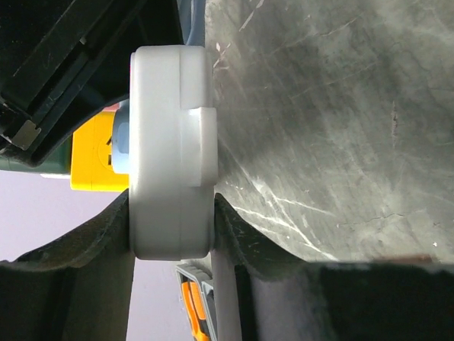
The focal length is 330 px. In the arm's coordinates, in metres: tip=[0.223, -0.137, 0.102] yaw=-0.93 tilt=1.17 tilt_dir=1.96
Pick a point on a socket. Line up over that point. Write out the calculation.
Socket: pixel (170, 127)
Spot straight below the gripper: (339, 150)
Error right in the image: about 0.007 m (measured parallel to the ground, though from here the point appears left of the landing spot)
Error up in the image: about 0.043 m
Image right, in the arm's axes = (cos(yaw), sin(yaw)) = (cos(-0.93), sin(-0.93)) = (0.598, -0.802)
Image up, in the arm's axes = (-sin(yaw), cos(yaw)) = (0.802, 0.598)
Move = error right * image right + error up * image up = 0.007 * (0.598, -0.802) + 0.043 * (0.802, 0.598) = (0.039, 0.020) m
Target = tip + move = (0.223, -0.137) + (0.039, 0.020) = (0.262, -0.117) m
Distance to move = sqrt(0.039^2 + 0.020^2) = 0.044 m
Lined up to begin with (within 0.02 m)? 0.044 >= 0.02, so no
